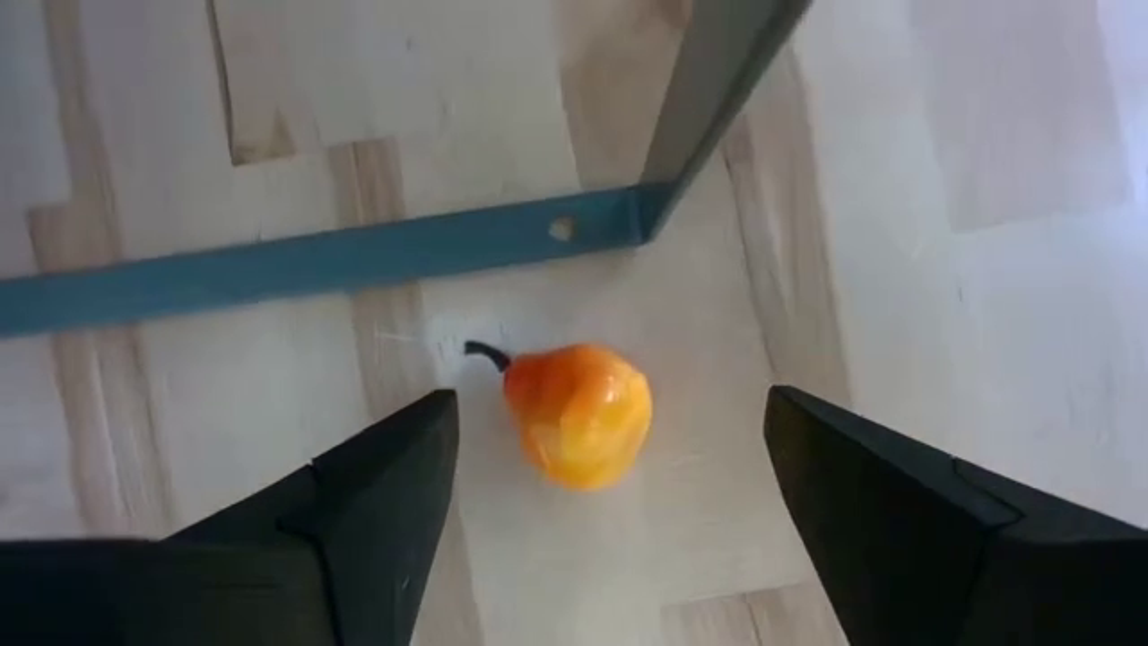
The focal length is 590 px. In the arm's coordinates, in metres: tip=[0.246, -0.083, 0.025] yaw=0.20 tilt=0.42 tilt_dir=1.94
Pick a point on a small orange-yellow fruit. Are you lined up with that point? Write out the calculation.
Small orange-yellow fruit: pixel (582, 413)
Spot straight below the gripper: (627, 415)
Gap right in the picture ~ -0.009 m
Gap up in the picture ~ 0.000 m
Picture right, in the arm's axes = (cos(yaw), sin(yaw)) = (cos(0.20), sin(0.20)) = (0.980, 0.199)
Picture up, in the arm's axes = (-sin(yaw), cos(yaw)) = (-0.199, 0.980)
Move = gap right * picture right + gap up * picture up = -0.009 * (0.980, 0.199) + 0.000 * (-0.199, 0.980) = (-0.009, -0.002) m
Goal = tip + move = (0.246, -0.083) + (-0.009, -0.002) = (0.237, -0.085) m
Length of the move = sqrt((-0.009)**2 + (-0.002)**2) = 0.009 m
Lined up (within 0.02 m)? 0.009 < 0.02, so yes
